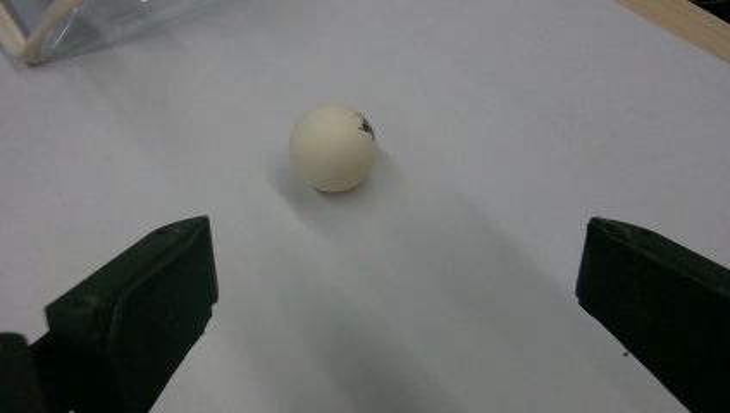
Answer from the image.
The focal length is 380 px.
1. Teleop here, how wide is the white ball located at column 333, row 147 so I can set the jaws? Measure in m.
0.038 m.
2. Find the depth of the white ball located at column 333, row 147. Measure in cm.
15.5 cm.
